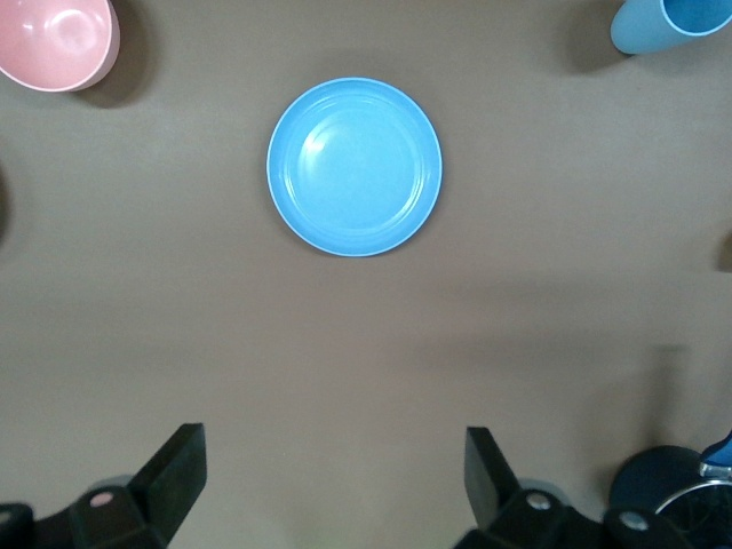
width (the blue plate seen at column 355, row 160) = 198 millimetres.
